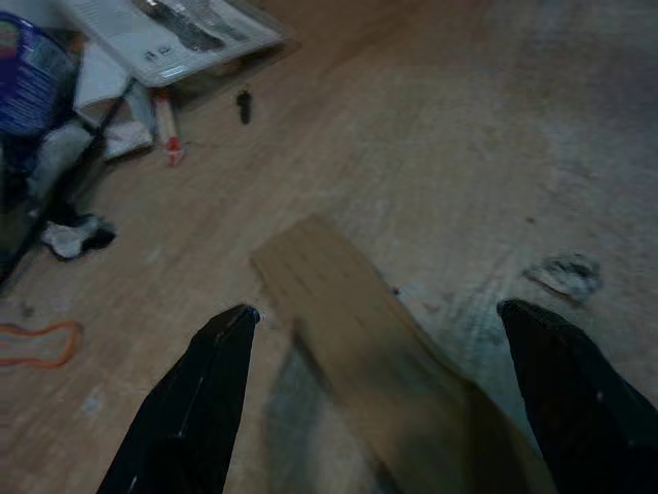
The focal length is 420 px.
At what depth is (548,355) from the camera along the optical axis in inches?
3.42

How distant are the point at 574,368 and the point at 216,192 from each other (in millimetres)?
185

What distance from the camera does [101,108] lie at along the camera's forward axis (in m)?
0.239

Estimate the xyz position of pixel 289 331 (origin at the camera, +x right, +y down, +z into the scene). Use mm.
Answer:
(-17, 33, 162)

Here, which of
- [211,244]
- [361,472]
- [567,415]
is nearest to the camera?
[567,415]

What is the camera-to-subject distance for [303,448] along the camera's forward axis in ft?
0.441

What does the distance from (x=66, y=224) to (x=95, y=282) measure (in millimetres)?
43

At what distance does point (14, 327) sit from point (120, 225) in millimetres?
63

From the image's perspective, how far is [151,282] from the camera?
0.614ft

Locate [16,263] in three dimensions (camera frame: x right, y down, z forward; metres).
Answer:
(-0.156, 0.009, 0.205)

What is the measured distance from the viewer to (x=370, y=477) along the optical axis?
12.6cm

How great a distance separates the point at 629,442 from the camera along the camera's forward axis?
0.206ft

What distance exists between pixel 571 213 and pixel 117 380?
0.649ft

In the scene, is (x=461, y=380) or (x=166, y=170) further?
(x=166, y=170)

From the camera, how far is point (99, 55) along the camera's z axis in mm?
264

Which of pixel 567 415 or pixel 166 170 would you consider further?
pixel 166 170

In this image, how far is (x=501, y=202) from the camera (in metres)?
0.189

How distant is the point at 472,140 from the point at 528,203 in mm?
51

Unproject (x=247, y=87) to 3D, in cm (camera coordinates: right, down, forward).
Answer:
(-5.8, -10.7, 28.2)

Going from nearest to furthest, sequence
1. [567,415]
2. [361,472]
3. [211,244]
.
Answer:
[567,415] → [361,472] → [211,244]

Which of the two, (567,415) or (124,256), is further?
(124,256)

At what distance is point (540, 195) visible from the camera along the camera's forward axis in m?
0.189

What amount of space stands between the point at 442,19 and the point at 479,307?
0.832 ft
